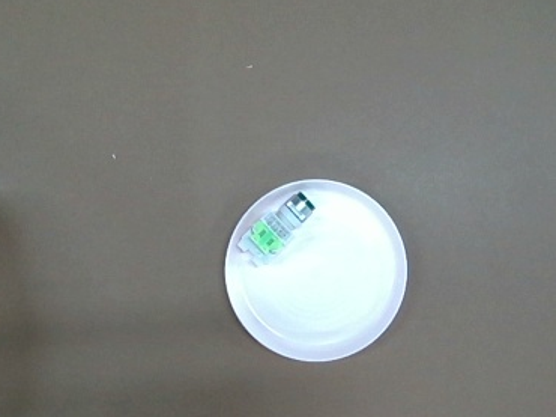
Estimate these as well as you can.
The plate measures 7 in across.
